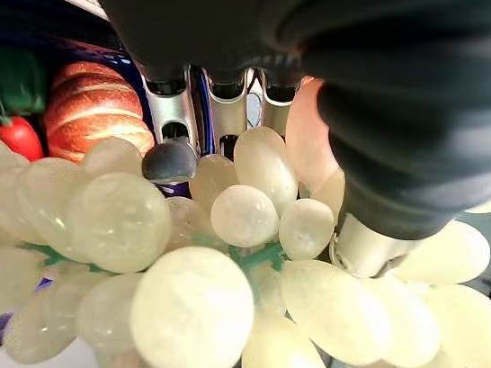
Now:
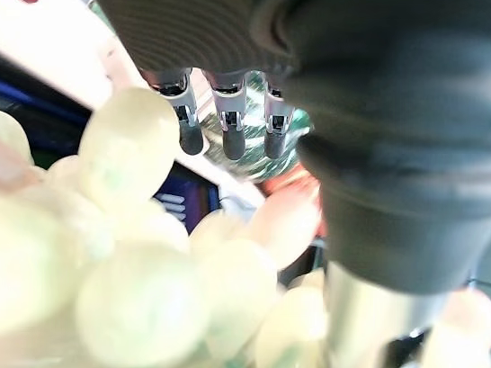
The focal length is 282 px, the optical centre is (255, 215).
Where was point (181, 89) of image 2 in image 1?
on the gripper
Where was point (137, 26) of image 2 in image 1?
on the gripper
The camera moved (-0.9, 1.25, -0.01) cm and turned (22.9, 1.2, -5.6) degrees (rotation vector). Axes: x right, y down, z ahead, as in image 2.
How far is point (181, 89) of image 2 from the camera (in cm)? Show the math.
In image 1: it moves with the camera, so can't triangulate
Depth by eye ≈ 11.5 cm
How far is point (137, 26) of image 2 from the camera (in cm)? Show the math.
In image 1: it moves with the camera, so can't triangulate
Depth by eye ≈ 6.7 cm
